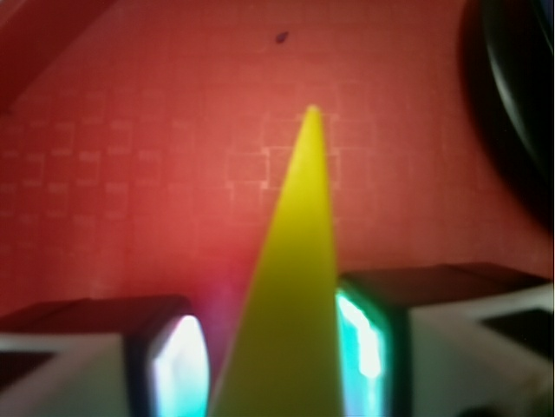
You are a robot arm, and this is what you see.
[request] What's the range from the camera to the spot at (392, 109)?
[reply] approximately 7.8 centimeters
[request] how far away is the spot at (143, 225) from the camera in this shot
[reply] approximately 7.8 centimeters
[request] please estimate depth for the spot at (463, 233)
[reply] approximately 7.5 centimeters
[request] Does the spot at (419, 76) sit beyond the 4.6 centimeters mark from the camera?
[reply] yes
